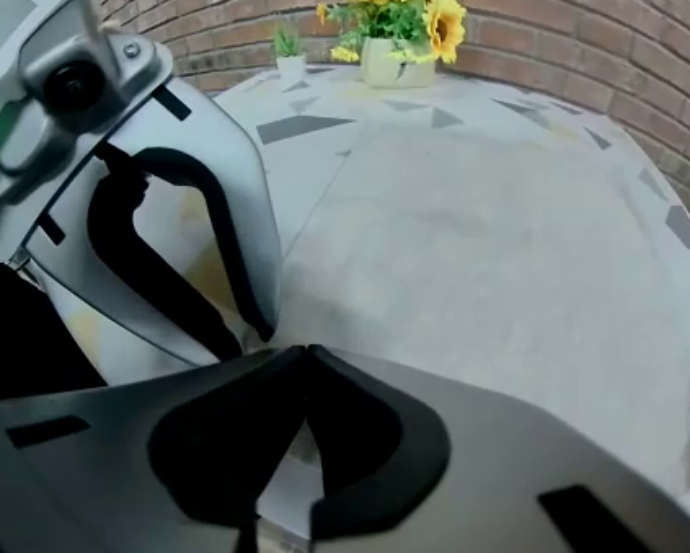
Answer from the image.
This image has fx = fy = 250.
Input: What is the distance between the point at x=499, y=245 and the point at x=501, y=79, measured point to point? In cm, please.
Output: That's roughly 43.5 cm.
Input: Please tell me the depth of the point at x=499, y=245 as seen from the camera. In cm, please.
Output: That's 15.2 cm.
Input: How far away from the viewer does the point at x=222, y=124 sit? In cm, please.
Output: Maybe 7.1 cm.
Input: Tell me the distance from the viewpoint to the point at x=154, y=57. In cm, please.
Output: Depth: 4.5 cm.
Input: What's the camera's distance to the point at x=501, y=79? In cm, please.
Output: The camera is 33.8 cm from the point at x=501, y=79.
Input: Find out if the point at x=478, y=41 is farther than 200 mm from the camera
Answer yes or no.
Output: yes
